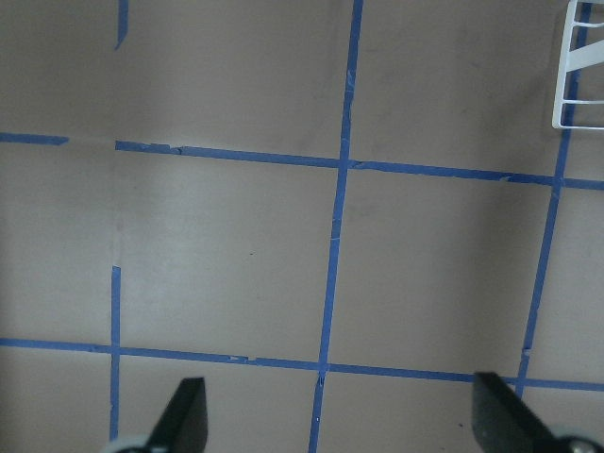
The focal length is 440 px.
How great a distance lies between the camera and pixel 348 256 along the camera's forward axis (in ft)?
1.63

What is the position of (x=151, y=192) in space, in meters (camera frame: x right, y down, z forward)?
(-0.169, -0.038, 0.487)

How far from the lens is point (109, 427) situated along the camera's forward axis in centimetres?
53.5

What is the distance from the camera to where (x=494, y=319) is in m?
0.51

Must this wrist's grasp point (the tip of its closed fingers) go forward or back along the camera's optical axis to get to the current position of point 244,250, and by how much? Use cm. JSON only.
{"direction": "forward", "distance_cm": 33.6}

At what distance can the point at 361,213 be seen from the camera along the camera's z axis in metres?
0.49

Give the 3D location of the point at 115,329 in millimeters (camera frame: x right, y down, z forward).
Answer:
(-220, 121, 513)

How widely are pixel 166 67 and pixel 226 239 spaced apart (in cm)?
19.4

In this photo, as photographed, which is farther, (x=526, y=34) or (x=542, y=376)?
(x=542, y=376)

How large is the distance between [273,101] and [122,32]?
0.17 metres

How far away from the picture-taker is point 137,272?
502 mm

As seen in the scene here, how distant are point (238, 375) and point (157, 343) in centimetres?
10.2

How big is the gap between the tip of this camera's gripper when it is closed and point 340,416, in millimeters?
408

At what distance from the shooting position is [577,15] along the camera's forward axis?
0.45 meters

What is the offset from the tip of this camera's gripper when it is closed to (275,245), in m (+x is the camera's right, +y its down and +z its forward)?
(-0.044, -0.036, 0.335)

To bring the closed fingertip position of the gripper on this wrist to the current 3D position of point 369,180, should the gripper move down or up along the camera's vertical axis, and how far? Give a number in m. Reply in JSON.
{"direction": "up", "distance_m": 0.108}

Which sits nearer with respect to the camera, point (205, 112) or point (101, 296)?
point (205, 112)

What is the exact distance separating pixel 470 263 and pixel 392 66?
0.23 metres

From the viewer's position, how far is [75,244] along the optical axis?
0.50 meters

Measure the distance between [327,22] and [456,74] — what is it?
0.15 meters

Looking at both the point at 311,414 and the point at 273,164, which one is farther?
the point at 311,414

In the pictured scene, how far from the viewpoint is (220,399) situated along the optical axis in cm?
52.7

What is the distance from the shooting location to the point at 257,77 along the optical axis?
1.527 feet

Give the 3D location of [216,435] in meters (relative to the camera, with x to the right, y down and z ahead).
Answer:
(-0.107, 0.255, 0.535)

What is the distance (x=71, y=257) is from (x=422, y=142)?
0.41m
